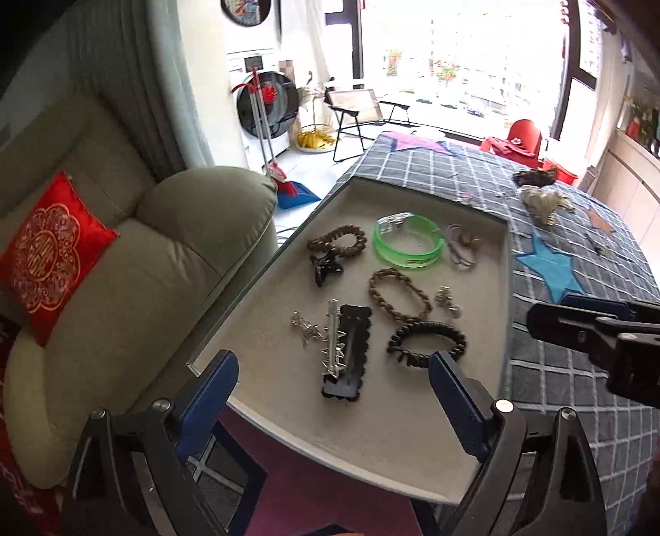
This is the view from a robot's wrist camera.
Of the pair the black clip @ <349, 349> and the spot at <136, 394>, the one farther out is the spot at <136, 394>.
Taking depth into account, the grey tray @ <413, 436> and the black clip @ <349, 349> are 3 inches apart.
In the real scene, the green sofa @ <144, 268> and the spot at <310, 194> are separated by 42 inches, point to point.
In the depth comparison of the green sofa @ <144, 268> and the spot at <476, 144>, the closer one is the green sofa @ <144, 268>.
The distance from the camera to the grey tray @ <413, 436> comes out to 6 inches.
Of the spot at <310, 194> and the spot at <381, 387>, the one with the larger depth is the spot at <310, 194>.
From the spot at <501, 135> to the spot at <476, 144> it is 12 inches.
